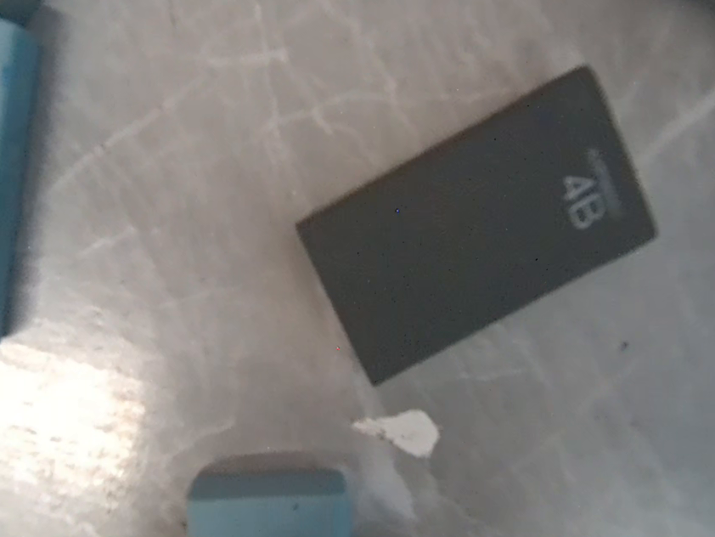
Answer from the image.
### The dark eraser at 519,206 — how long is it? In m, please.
Looks like 0.044 metres.

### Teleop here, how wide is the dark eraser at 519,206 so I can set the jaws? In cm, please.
2.4 centimetres wide.

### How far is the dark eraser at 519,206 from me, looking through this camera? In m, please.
Somewhere near 0.079 metres.

